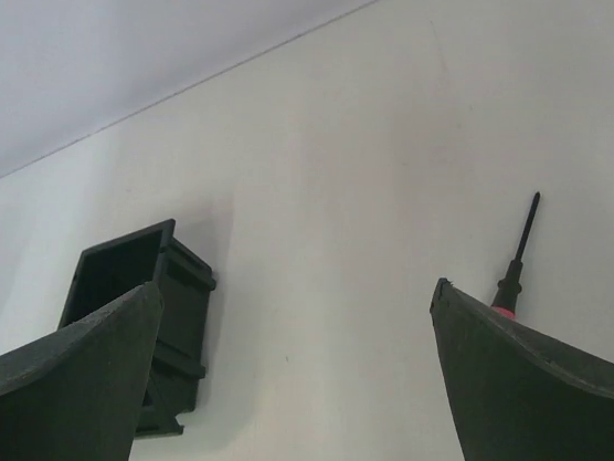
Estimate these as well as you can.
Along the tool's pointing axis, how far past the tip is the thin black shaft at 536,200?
Approximately 157 millimetres.
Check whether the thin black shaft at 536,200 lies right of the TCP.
Yes.
